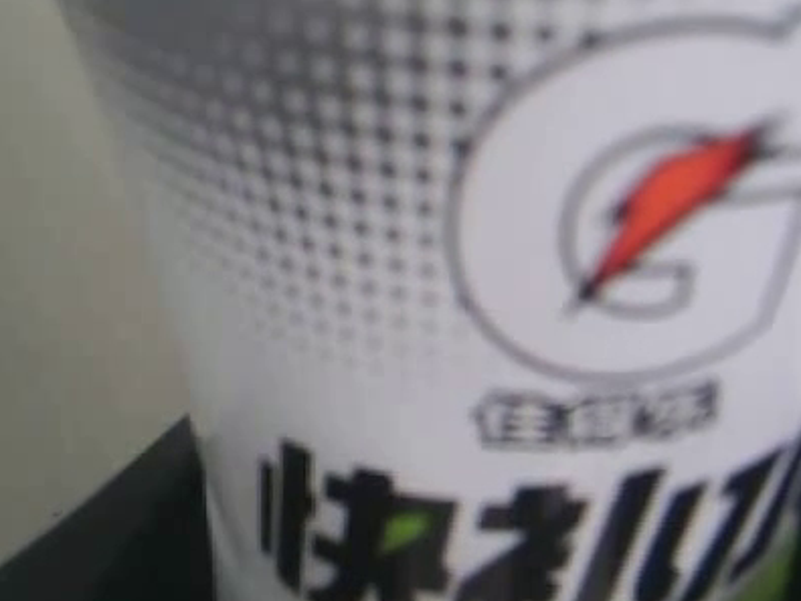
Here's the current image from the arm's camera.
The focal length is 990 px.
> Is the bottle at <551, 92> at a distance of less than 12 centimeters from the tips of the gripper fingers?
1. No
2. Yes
2.
